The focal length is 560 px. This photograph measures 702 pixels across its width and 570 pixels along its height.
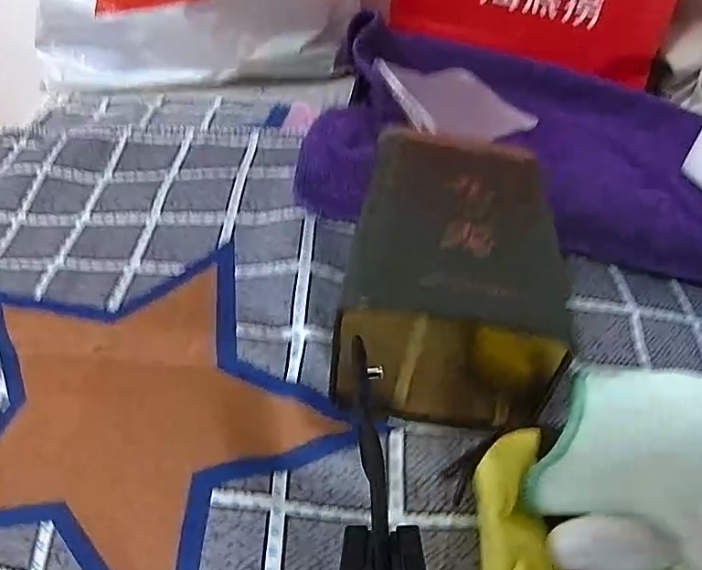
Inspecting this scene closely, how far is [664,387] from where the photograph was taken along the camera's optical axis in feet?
0.561

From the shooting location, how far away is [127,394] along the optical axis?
0.210 metres

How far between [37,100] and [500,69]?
50.8 centimetres

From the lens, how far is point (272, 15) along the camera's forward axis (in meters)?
0.357

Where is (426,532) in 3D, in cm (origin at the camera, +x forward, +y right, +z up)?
(18.2, 2.6, -8.6)

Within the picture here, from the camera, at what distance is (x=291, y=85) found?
1.339 ft

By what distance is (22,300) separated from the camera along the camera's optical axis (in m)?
0.240

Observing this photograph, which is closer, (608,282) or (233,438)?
(233,438)

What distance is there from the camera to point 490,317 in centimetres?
17.4

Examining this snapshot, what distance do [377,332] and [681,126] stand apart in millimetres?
395

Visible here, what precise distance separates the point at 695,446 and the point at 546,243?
0.093 m

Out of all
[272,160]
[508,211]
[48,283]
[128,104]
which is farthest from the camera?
[128,104]

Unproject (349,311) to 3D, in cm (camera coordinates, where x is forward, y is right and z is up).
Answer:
(17.9, 0.0, -0.9)

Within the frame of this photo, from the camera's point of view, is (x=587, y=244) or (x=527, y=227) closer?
(x=527, y=227)

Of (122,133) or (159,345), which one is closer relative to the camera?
(159,345)

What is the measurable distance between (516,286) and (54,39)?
39.4 centimetres

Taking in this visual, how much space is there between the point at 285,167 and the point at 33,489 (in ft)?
0.727

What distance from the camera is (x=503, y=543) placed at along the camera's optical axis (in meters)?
0.152

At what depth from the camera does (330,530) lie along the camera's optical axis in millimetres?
178

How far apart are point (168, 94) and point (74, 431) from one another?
27.4cm

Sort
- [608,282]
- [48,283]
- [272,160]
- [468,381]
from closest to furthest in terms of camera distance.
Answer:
[468,381] < [48,283] < [608,282] < [272,160]

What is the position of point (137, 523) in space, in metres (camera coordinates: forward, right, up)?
(0.173, -0.076, -0.080)

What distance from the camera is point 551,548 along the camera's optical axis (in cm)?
14.8
